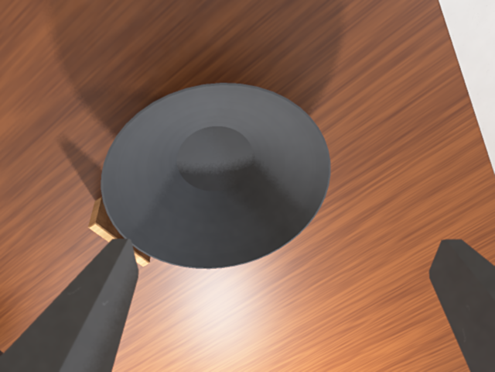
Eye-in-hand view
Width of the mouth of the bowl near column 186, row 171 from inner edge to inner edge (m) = 0.157
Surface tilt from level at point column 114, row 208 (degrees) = 55
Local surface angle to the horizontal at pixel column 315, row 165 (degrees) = 47
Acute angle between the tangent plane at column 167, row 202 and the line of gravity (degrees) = 52
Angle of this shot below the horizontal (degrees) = 52
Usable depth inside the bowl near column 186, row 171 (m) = 0.043
